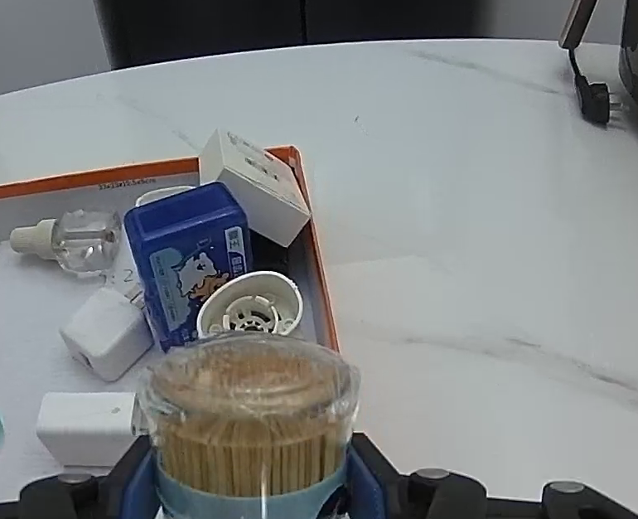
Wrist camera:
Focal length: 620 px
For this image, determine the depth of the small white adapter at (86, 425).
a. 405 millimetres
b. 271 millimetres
b
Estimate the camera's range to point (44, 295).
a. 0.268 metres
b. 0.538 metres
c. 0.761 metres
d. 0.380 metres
d
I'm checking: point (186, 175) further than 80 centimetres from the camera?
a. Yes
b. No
b
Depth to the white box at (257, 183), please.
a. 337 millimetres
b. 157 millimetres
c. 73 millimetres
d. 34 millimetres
a
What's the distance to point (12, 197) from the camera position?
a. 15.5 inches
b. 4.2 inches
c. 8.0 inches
a
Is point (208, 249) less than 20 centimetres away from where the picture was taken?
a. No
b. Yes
a
